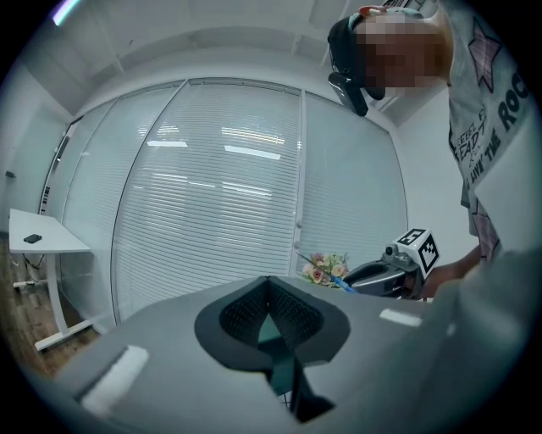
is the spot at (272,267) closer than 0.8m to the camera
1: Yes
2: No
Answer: 1
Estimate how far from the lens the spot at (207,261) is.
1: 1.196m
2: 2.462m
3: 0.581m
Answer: 3
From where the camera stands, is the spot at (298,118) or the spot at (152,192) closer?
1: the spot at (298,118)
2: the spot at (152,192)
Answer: 2
